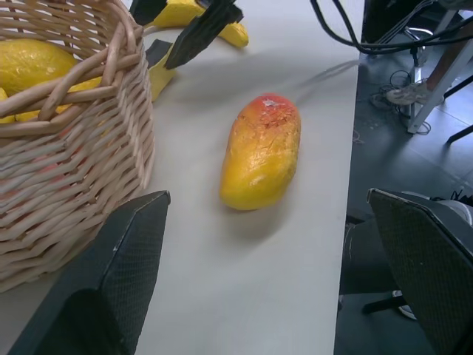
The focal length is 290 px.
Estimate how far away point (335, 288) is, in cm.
18.0
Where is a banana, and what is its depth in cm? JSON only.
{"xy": [178, 12], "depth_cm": 37.8}
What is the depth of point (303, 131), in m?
0.279
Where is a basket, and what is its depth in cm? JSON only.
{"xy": [75, 163], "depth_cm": 12.9}
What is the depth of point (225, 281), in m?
0.178
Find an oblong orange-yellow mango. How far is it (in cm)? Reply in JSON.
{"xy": [260, 162], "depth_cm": 17.9}
